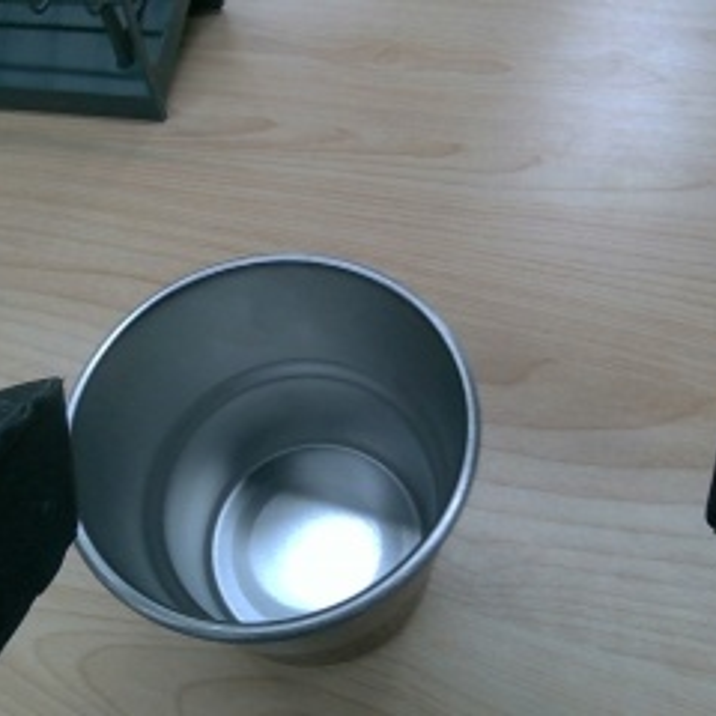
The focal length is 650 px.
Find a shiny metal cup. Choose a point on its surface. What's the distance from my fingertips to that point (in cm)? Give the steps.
Where the fingertips would meet: pixel (387, 395), depth ≈ 11.2 cm
Shiny metal cup: pixel (272, 407), depth ≈ 17.8 cm
Ahead = object depth − fingertip depth = 17.8 − 11.2 = 6.6 cm
Right of the fingertips ≈ -2.6 cm
Down from the fingertips ≈ 0.7 cm
Distance = √(ahead² + right² + down²) = √(6.6² + (-2.6)² + 0.7²) = 7.1 cm
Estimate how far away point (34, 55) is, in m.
0.305
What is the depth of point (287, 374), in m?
0.169
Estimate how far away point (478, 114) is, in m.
0.283
